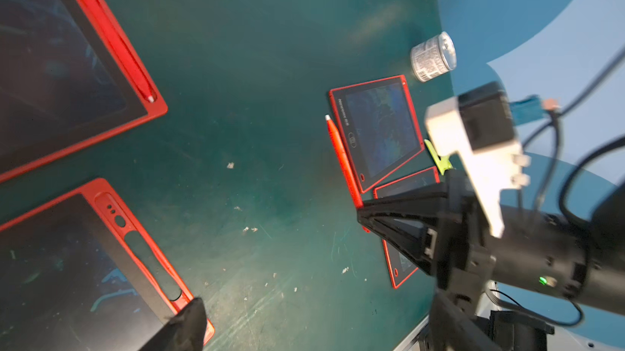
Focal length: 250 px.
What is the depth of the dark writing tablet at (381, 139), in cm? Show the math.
Actual span: about 14.0 cm
Opposite edges: (366, 83), (391, 172)
Apparent span = sqrt((391 - 366)^2 + (172 - 83)^2) = 92 px
Depth = focal length * actual span / apparent span = 250 * 14.0 / 92 = 38.0 cm
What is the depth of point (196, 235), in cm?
20.9
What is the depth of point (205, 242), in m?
0.213
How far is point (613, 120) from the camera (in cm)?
49.6
